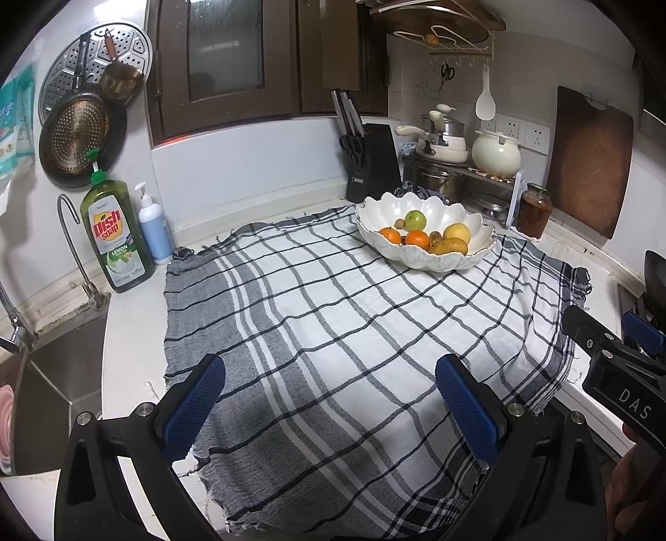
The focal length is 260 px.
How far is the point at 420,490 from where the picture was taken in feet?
0.542

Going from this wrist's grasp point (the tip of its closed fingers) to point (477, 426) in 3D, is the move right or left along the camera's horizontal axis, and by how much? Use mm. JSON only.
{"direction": "right", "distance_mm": 48}

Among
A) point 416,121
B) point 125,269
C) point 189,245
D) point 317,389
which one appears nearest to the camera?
point 317,389

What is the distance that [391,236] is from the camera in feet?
1.492

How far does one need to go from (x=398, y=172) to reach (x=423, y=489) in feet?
2.457

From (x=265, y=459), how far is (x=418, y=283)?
338mm

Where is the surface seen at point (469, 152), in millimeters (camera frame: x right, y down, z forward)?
(475, -444, 698)

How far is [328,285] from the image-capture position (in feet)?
1.337

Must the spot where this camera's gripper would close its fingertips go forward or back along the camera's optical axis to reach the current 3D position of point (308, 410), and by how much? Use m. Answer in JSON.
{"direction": "forward", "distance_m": 0.110}

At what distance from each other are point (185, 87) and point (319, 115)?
15.79 inches

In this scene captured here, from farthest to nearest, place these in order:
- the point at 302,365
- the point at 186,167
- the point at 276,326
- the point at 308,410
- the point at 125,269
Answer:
the point at 186,167
the point at 125,269
the point at 276,326
the point at 302,365
the point at 308,410

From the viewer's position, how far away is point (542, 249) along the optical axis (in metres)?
0.509

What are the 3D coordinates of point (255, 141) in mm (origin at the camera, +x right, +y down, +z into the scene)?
(-180, -345, 537)

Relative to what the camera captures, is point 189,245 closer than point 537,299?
No

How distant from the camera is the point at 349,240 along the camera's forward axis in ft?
1.732

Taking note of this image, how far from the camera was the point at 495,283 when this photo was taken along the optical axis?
39.7 cm

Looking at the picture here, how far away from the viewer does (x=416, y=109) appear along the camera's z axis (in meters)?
0.727

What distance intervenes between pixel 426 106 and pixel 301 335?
0.875 meters

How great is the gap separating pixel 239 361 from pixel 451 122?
808mm

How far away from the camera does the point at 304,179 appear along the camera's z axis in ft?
2.205

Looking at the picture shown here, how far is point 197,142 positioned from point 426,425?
2.136 ft

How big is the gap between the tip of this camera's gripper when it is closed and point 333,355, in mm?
177

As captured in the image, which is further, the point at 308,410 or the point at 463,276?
the point at 463,276

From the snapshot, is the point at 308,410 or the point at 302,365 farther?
the point at 302,365

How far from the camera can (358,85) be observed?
0.661 meters

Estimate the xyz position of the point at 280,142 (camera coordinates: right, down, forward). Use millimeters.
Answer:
(-125, -358, 573)

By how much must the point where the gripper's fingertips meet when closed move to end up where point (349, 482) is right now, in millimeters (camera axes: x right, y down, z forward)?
(18, 144, 48)
